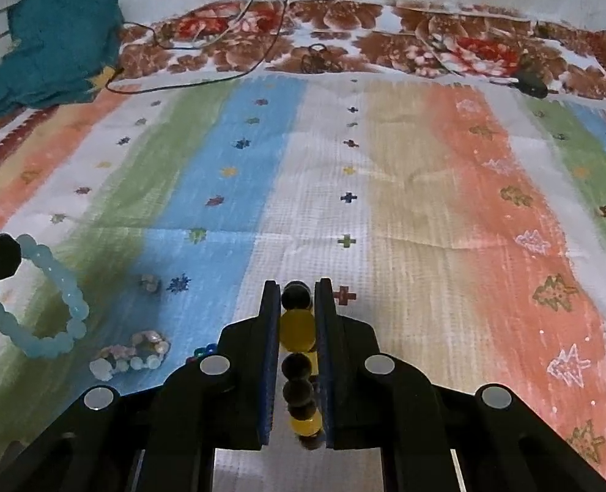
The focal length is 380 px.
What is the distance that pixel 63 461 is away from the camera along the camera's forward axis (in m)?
0.051

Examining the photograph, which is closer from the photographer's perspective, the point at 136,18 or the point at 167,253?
the point at 167,253

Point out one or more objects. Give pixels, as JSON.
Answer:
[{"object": "small whitish shell-like bracelet", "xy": [130, 352]}, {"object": "pale aqua frosted bead bracelet", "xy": [51, 304]}]

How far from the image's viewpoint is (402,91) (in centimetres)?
57.0

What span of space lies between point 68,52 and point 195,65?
13.23 inches

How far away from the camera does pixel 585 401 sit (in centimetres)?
20.9

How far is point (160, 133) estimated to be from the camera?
19.88 inches

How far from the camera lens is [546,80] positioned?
59.3 cm

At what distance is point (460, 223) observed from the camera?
1.137 ft

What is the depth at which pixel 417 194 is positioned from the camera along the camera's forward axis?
1.255ft

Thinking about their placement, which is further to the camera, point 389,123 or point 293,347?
point 389,123

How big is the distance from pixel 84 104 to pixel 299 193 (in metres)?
0.538

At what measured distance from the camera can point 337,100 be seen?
55.1 centimetres

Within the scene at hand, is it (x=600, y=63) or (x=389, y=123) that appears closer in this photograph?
(x=389, y=123)

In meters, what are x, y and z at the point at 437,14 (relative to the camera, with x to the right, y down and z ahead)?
(0.319, -0.533, 0.717)

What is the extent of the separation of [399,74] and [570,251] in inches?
18.00

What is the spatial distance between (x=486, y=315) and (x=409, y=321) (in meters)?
0.065

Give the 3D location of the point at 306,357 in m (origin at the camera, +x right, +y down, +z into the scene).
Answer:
(0.001, 0.036, 0.117)
